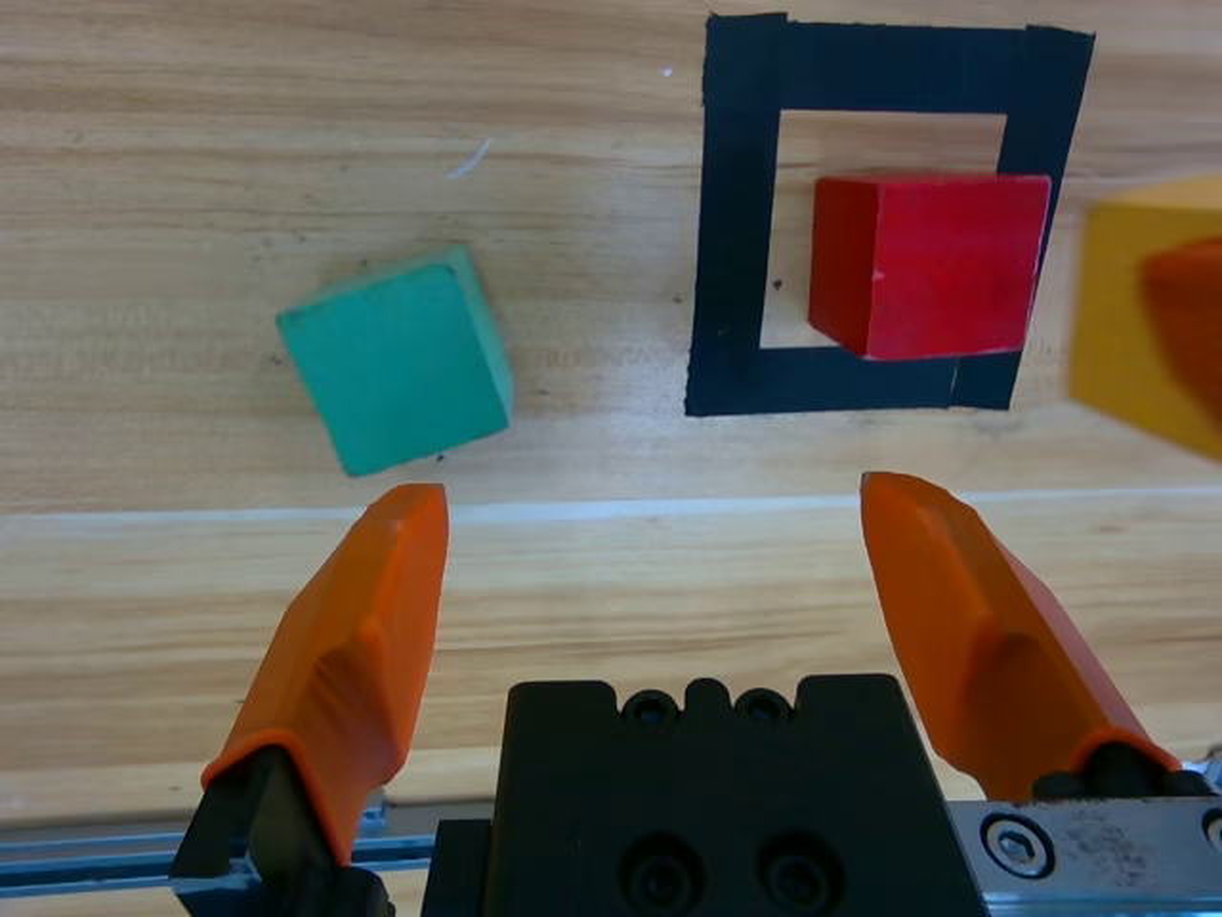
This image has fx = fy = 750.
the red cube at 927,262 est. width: 2 inches
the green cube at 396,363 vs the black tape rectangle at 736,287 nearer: The green cube
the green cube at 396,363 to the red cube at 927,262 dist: 5 inches
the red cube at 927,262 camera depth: 7 inches
